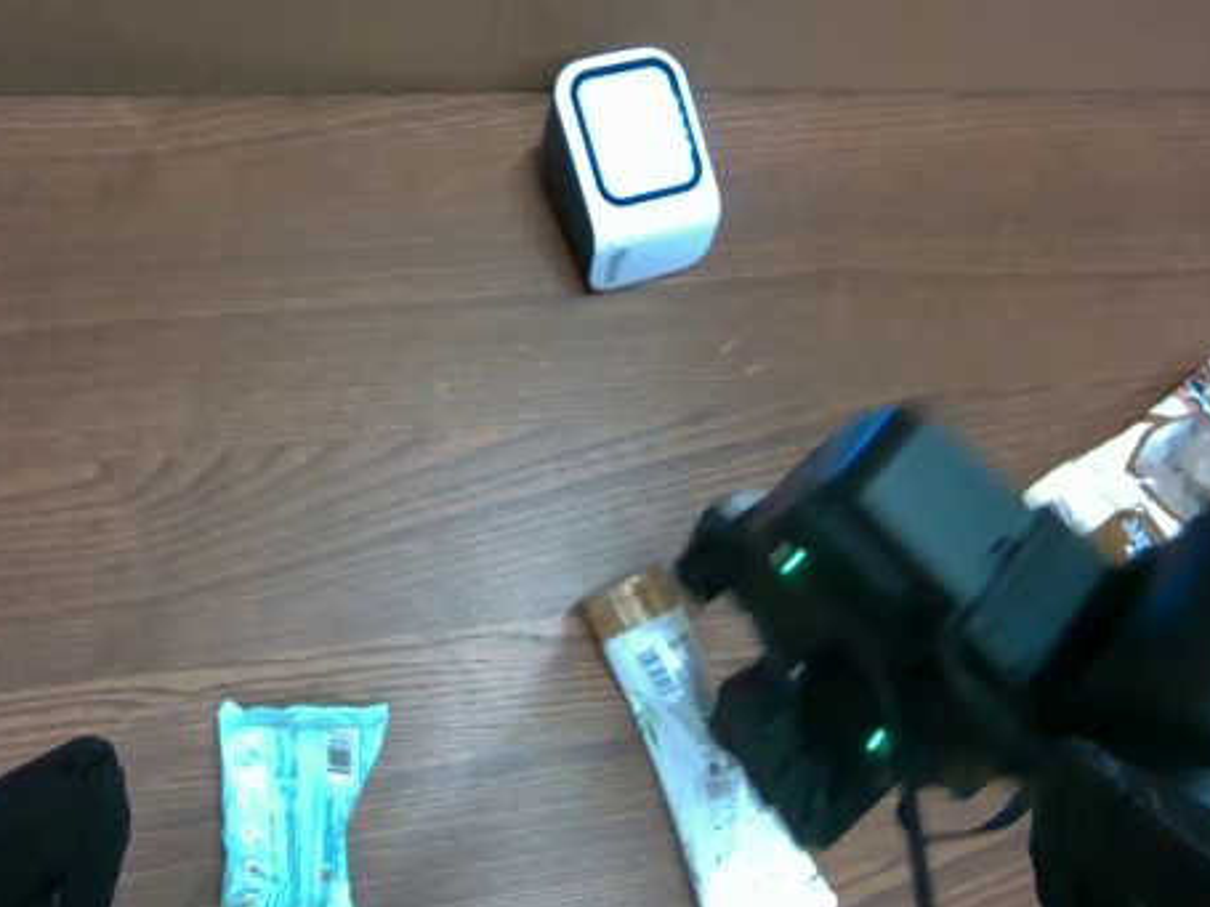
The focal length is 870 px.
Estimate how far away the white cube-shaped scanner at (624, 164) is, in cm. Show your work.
Real size ~ 13.9 cm
Edges: (594, 55), (656, 276)
Size in pixels = sqrt((656 - 594)**2 + (276 - 55)**2) = 230 px
Depth = focal length * real size / size in pixels = 870 * 13.9 / 230 = 52.6 cm
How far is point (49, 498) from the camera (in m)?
0.480
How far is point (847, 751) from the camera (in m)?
0.315
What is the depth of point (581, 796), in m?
0.480
